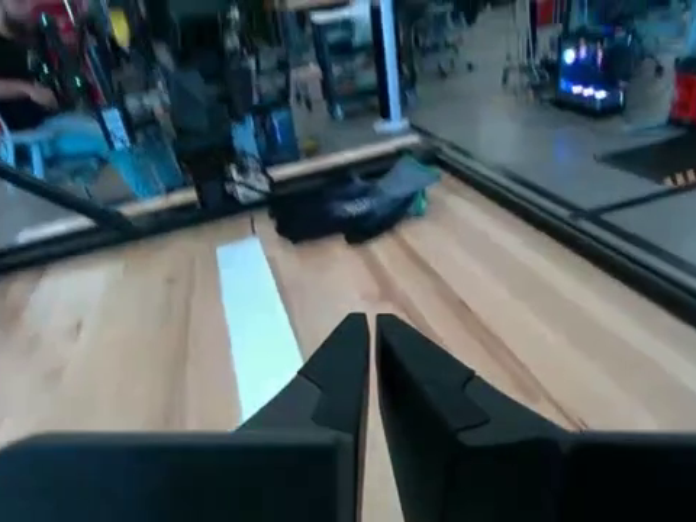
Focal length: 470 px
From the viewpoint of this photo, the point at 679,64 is 102.6 inches away.
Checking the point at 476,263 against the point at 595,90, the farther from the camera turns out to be the point at 595,90.
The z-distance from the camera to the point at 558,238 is 20.4 inches.
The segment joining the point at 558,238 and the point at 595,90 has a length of 122.4 inches.
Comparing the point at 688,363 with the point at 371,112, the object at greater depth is the point at 371,112.
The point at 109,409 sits 15.5 inches from the camera.
